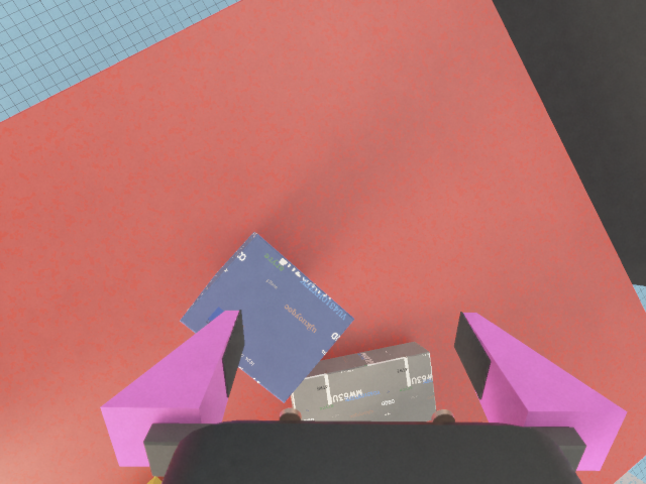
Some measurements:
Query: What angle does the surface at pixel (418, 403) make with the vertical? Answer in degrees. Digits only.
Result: 90
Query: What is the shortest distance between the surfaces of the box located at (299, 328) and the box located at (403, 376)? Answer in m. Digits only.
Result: 0.045
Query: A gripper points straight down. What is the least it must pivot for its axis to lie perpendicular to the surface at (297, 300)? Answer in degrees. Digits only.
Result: 0
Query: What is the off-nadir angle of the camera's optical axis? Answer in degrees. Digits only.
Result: 11
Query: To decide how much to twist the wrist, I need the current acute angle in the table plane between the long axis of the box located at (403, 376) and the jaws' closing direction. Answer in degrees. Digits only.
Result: 8
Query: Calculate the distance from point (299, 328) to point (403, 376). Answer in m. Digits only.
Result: 0.180
